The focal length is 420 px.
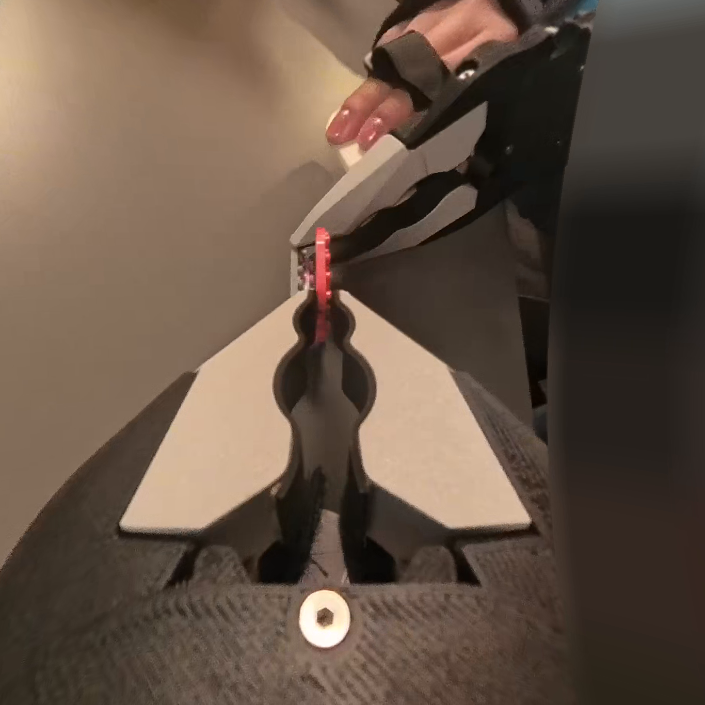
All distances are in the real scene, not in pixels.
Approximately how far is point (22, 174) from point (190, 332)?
0.284ft

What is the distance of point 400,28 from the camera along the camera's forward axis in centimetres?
21.4

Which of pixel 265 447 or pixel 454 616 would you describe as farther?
pixel 265 447

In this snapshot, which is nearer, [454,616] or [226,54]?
[454,616]

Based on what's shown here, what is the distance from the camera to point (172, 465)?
0.073 m

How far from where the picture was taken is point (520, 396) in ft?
0.975

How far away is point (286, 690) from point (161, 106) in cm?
23.7

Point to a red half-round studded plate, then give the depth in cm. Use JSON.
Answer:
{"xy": [322, 269], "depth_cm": 14.7}

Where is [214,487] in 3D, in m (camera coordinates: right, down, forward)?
(-0.023, 0.023, 0.070)

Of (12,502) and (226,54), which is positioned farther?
(226,54)

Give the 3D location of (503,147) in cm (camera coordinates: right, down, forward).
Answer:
(7.3, -10.0, 20.2)

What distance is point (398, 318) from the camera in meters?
0.250

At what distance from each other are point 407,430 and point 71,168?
17.5cm

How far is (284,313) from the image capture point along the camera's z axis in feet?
0.378

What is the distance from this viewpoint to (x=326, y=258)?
6.02 inches

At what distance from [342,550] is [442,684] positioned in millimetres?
144

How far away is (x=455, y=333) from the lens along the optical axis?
0.911ft

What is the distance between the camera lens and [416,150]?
0.174 meters
